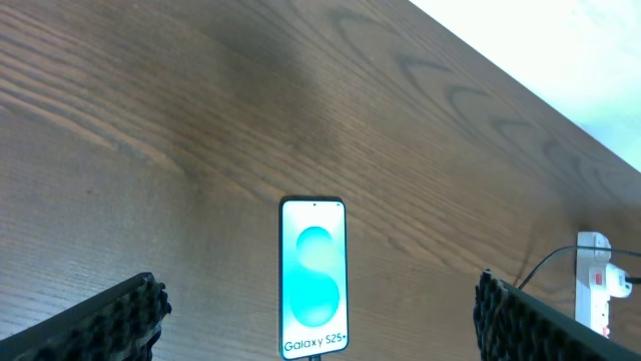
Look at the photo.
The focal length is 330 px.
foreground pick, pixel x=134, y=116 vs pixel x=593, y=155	pixel x=134, y=116
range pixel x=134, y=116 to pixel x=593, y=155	79.8 cm
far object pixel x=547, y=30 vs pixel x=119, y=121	pixel x=547, y=30
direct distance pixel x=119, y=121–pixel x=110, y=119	0.7 cm
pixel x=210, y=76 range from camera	32.5 cm
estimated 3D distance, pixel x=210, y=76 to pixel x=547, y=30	46.3 cm
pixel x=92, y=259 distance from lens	26.1 cm
